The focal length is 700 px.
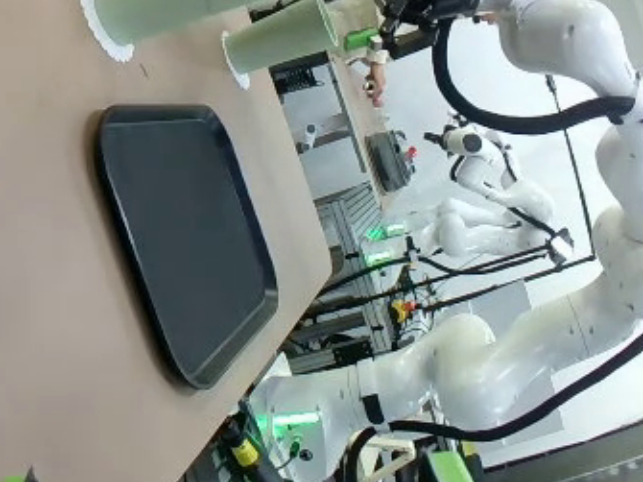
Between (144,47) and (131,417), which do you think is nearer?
(131,417)

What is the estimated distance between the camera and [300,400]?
102.7 centimetres

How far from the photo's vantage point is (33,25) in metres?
0.524

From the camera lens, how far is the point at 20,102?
0.471 m

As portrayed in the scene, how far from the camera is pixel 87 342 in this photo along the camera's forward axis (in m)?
0.464

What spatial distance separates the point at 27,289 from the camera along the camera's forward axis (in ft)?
1.357

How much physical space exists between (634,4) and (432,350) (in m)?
4.475

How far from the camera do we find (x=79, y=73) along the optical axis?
588mm

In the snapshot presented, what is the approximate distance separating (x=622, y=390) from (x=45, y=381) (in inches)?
146.47

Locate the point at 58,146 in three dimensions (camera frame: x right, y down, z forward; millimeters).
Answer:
(-201, -73, 505)

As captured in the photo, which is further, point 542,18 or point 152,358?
point 542,18

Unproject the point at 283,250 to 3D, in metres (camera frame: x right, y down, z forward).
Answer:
(-0.057, 0.014, 1.048)

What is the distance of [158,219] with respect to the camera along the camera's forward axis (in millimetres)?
656

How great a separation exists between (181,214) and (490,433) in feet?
1.986

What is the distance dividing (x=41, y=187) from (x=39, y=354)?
5.01 inches

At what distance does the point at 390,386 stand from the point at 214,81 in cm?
51.9

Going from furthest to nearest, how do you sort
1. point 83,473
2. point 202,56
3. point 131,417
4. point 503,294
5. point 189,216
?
point 503,294, point 202,56, point 189,216, point 131,417, point 83,473

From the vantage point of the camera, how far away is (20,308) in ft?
1.312

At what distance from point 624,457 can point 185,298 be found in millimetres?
4557

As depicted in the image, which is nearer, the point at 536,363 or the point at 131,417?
the point at 131,417

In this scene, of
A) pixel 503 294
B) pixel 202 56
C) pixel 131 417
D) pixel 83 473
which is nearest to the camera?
pixel 83 473

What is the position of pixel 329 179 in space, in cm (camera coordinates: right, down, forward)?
(3.2, -23.5, 266.4)

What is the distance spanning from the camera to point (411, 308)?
7.777ft
